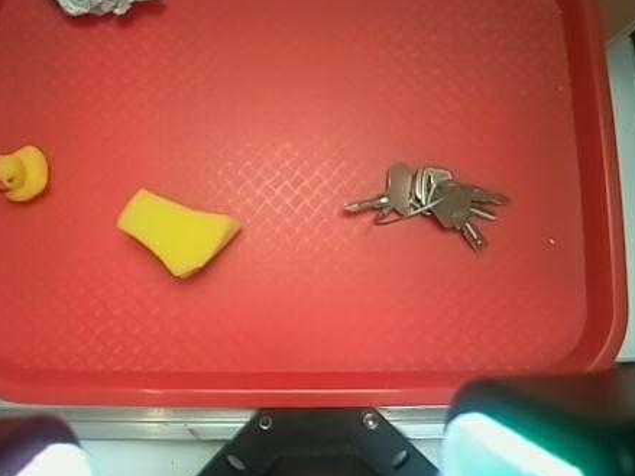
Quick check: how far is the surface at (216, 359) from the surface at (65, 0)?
Approximately 23.6 cm.

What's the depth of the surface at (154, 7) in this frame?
Approximately 29.8 cm.

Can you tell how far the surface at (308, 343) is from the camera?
Approximately 27.5 cm.

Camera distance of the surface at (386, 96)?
Approximately 30.2 cm.

